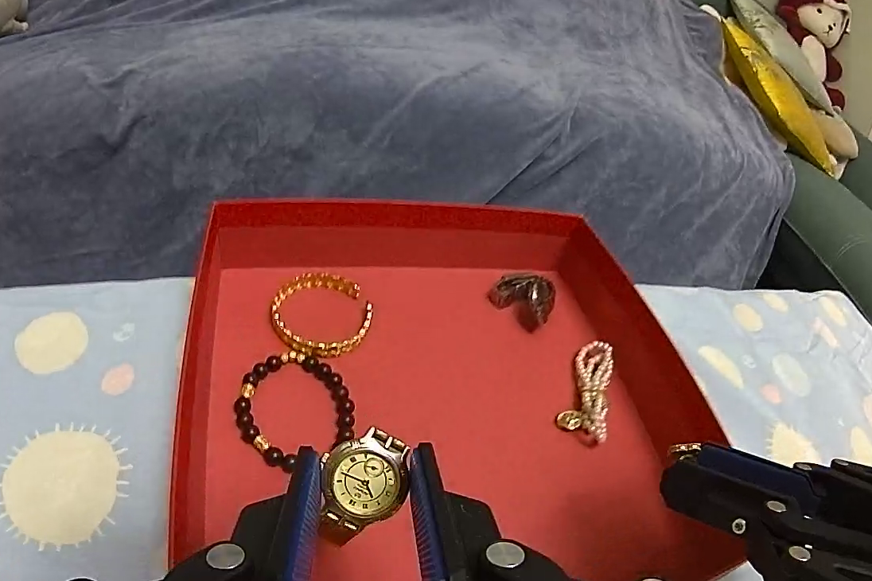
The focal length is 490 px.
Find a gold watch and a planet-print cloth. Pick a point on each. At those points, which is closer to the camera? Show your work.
Gold watch: pixel (364, 472), depth: about 11.9 cm
Planet-print cloth: pixel (1, 450), depth: about 18.8 cm
Compare the depths: 11.9 < 18.8
Closer: gold watch
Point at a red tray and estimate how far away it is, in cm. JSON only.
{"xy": [448, 371], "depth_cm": 26.3}
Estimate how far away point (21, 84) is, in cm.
53.8
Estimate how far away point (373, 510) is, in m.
0.114
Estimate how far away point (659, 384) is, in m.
0.237
